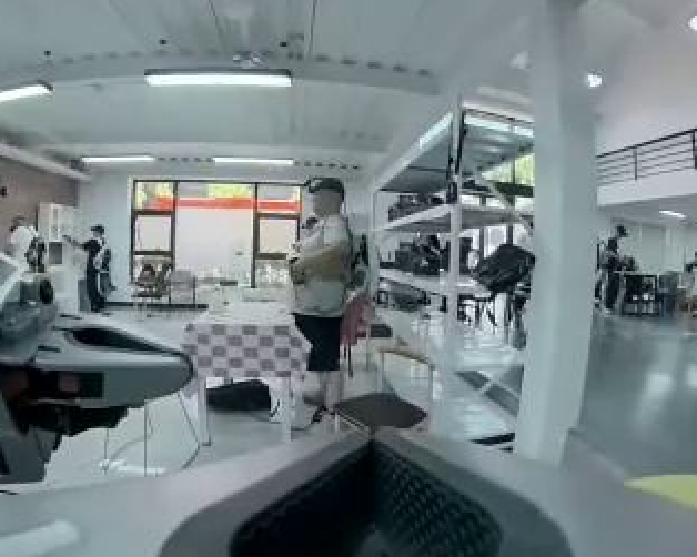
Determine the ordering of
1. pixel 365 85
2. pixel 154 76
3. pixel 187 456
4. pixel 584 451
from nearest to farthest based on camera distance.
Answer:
pixel 584 451 < pixel 187 456 < pixel 154 76 < pixel 365 85

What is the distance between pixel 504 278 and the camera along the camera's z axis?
1.524 m

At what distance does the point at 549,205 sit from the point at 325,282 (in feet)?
4.220

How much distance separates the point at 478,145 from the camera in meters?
1.769

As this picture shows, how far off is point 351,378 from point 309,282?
1465 mm

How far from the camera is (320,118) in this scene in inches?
148.38

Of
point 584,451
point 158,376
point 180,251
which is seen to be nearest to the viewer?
point 158,376

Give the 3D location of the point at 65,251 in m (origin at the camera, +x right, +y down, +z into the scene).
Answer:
(-4.608, -0.383, 4.609)

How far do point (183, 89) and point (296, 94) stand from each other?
3.859 ft

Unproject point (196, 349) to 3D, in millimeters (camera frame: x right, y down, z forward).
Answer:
(-844, 396, 1777)

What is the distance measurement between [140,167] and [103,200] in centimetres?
90.8

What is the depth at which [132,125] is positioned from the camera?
365.5cm

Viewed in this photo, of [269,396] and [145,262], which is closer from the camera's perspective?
[269,396]

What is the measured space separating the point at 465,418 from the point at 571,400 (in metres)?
0.681

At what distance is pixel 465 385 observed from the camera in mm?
2411

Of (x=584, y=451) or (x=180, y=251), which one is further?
(x=180, y=251)

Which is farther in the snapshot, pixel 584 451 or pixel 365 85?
pixel 365 85

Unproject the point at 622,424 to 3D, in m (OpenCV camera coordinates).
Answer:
(1.509, 0.845, 1.444)

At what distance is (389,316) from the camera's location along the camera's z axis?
9.370ft

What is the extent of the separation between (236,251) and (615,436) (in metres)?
4.547

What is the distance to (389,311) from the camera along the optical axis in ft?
9.885

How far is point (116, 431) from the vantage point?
181.4 cm

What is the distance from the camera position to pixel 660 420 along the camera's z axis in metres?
1.396
